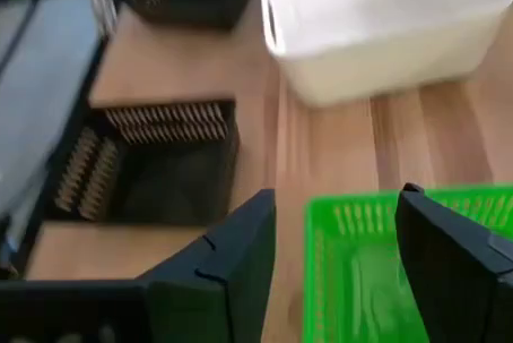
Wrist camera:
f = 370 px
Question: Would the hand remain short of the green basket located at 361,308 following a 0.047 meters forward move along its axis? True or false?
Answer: true

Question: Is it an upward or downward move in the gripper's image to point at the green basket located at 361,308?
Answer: down

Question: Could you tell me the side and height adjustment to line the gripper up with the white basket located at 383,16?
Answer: right: 0.075 meters / up: 0.042 meters

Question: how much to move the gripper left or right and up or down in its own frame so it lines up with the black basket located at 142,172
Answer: left: 0.166 meters / down: 0.097 meters

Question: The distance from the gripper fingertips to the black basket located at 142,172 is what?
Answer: 0.294 meters

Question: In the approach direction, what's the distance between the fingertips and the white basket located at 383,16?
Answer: 0.324 meters

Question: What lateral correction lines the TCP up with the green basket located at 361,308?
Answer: right: 0.029 meters

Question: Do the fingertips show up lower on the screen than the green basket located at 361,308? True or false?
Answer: false

